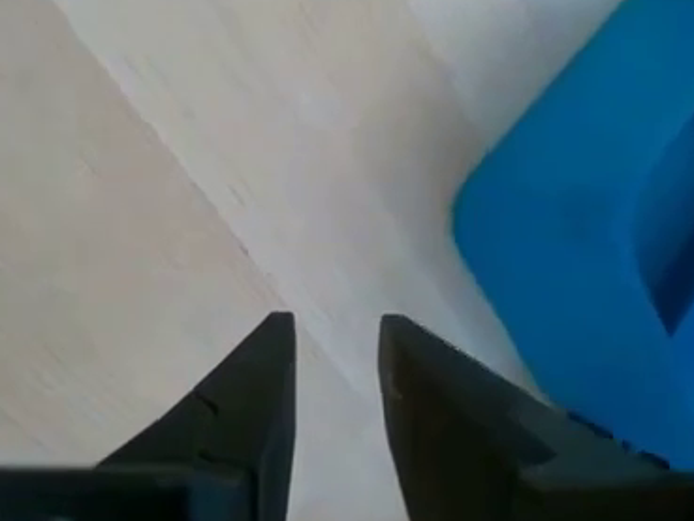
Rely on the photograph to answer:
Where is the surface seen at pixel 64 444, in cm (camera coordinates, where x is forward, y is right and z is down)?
(14.1, -6.8, 4.4)

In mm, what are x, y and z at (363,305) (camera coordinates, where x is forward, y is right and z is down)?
(192, 5, 14)

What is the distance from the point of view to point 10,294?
130 millimetres

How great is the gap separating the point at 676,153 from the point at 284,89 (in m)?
0.202

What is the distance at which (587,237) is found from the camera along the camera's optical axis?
0.165 metres

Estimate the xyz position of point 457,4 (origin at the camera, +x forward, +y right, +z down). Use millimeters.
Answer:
(204, 36, -84)

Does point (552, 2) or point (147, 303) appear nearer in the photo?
point (147, 303)

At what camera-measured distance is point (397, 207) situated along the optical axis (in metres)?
0.196

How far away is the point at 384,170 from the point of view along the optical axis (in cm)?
19.2

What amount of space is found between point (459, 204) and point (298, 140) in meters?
0.064

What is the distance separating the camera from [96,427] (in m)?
0.145

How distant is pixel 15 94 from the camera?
0.418 feet

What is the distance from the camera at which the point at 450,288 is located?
213 mm

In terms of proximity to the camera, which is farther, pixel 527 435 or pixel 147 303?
pixel 147 303

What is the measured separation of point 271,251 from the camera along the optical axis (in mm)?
170

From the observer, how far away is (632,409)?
0.205 m

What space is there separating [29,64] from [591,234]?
14.3 centimetres

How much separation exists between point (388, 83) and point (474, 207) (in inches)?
1.90

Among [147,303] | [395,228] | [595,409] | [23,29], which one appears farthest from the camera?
[595,409]

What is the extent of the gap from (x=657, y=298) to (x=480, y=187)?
0.127m

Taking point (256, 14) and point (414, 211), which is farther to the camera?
point (414, 211)

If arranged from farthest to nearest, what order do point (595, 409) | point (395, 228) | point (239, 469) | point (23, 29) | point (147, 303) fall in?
point (595, 409) → point (395, 228) → point (147, 303) → point (23, 29) → point (239, 469)

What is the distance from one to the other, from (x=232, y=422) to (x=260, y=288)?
0.333 ft
